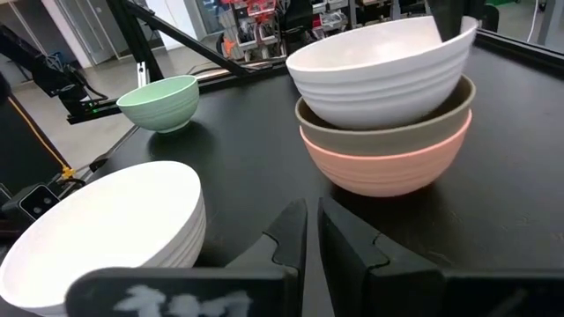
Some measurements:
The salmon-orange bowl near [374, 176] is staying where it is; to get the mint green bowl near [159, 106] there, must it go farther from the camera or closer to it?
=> closer
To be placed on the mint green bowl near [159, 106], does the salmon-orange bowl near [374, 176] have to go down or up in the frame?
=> up
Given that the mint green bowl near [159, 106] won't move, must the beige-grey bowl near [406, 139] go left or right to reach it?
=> left
